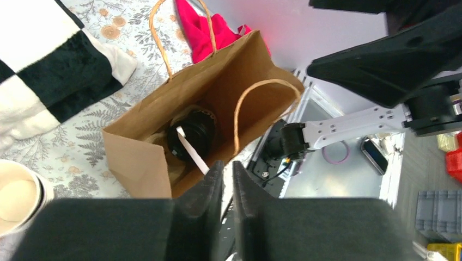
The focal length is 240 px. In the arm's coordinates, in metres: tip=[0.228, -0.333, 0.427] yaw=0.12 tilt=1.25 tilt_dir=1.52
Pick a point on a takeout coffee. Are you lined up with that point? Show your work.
Takeout coffee: pixel (26, 190)
Going straight down, the gripper lands at: (146, 198)
Offset right in the image ≈ -0.173 m
Offset up in the image ≈ -0.002 m
Image right, in the arm's axes = (cos(yaw), sin(yaw)) = (cos(0.12), sin(0.12)) = (0.993, 0.120)
Image up, in the arm's axes = (-sin(yaw), cos(yaw)) = (-0.120, 0.993)
Move = offset right · image right + offset up · image up = -0.173 · (0.993, 0.120) + (-0.002) · (-0.120, 0.993) = (-0.172, -0.023) m
New position = tip + move = (0.228, -0.333) + (-0.172, -0.023) = (0.056, -0.356) m
Length of the move = √((-0.172)² + (-0.023)²) = 0.174 m
Lined up (within 0.02 m)? 0.174 ≥ 0.02, so no
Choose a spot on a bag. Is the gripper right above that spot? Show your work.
Bag: pixel (238, 65)
Going straight down, the gripper lands at: (146, 198)
Offset right in the image ≈ 0.102 m
Offset up in the image ≈ 0.215 m
Image right, in the arm's axes = (cos(yaw), sin(yaw)) = (cos(0.12), sin(0.12)) = (0.993, 0.120)
Image up, in the arm's axes = (-sin(yaw), cos(yaw)) = (-0.120, 0.993)
Move = offset right · image right + offset up · image up = 0.102 · (0.993, 0.120) + 0.215 · (-0.120, 0.993) = (0.075, 0.226) m
New position = tip + move = (0.228, -0.333) + (0.075, 0.226) = (0.303, -0.107) m
Length of the move = √(0.075² + 0.226²) = 0.238 m
Lined up (within 0.02 m)? 0.238 ≥ 0.02, so no
